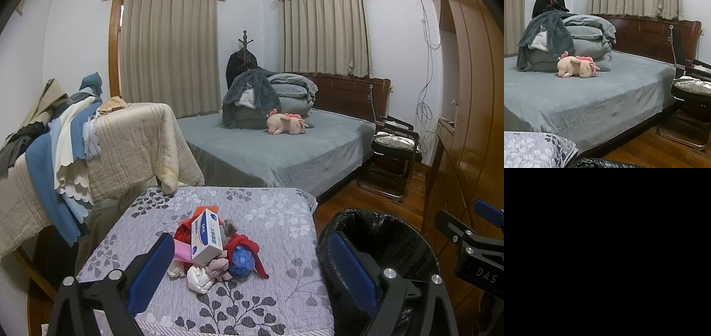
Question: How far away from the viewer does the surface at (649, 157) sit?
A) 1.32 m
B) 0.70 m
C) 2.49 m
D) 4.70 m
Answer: A)

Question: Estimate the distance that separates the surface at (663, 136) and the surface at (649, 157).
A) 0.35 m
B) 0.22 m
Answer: A)

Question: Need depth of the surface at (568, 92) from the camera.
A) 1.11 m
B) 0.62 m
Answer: A)

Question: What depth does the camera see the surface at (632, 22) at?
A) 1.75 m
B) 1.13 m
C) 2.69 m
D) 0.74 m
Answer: C)

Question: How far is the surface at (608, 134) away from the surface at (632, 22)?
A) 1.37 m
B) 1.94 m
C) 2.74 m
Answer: B)

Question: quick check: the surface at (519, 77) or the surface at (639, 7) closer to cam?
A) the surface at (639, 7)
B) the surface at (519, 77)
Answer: B)

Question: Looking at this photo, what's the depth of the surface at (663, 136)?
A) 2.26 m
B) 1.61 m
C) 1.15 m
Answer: B)

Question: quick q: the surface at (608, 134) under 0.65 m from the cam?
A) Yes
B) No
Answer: B)

